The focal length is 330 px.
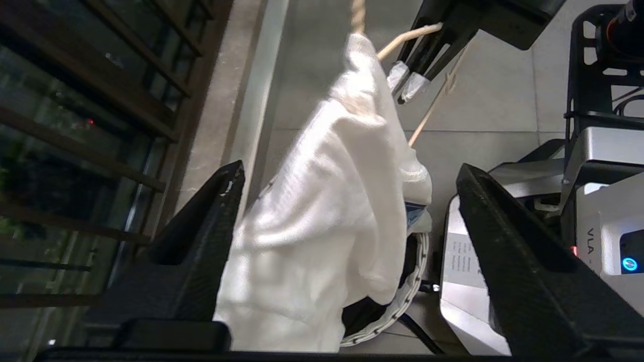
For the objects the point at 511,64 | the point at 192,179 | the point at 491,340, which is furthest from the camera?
the point at 511,64

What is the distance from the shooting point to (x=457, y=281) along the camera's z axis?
25.46 inches

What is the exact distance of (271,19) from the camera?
44.43 inches

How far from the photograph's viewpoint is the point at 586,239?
0.423 metres

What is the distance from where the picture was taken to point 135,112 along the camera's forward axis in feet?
2.289

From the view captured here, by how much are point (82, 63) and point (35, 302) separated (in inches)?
16.35

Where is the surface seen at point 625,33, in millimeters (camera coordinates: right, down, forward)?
(427, -214, 463)

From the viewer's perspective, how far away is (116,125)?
0.692m

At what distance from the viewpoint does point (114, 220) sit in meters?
0.688

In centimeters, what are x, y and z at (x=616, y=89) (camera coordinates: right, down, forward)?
(43.6, -14.1, 48.5)

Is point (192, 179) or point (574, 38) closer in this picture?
point (574, 38)

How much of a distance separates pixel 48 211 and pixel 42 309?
167 millimetres

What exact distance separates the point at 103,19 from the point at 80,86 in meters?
0.134

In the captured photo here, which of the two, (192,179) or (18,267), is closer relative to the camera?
(18,267)

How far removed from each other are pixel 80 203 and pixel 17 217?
0.373ft

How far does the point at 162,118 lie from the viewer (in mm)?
800

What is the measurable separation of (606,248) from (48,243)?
82.6 centimetres

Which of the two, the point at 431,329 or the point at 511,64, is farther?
the point at 511,64

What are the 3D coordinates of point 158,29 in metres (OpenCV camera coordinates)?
(-0.392, -0.367, 0.774)

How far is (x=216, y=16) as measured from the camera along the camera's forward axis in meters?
0.919

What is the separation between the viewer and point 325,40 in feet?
4.022

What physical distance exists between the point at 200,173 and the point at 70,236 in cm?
30.5

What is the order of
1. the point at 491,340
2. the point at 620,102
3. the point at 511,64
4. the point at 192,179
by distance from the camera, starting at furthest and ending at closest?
1. the point at 511,64
2. the point at 192,179
3. the point at 491,340
4. the point at 620,102
